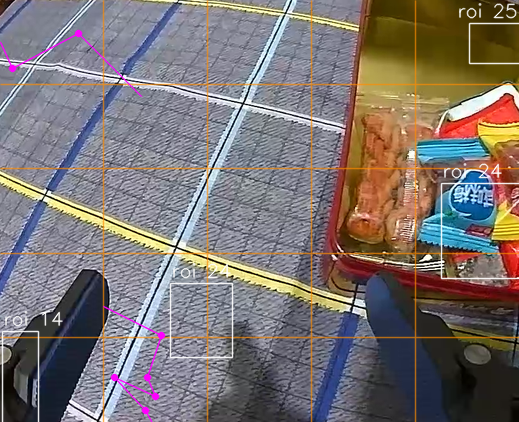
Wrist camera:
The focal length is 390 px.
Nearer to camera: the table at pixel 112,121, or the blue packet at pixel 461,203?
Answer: blue packet
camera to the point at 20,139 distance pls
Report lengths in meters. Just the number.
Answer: 0.259
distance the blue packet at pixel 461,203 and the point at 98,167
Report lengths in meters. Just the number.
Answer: 0.216
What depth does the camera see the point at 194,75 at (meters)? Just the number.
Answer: 0.272
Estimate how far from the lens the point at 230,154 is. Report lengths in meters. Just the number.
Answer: 0.243
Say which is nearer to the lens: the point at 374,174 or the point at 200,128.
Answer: point at 374,174
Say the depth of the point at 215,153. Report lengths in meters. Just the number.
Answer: 0.243
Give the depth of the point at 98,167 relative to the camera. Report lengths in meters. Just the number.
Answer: 0.243
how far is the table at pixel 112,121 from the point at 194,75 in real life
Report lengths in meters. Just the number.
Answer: 0.068
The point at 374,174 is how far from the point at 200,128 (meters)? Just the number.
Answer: 0.123
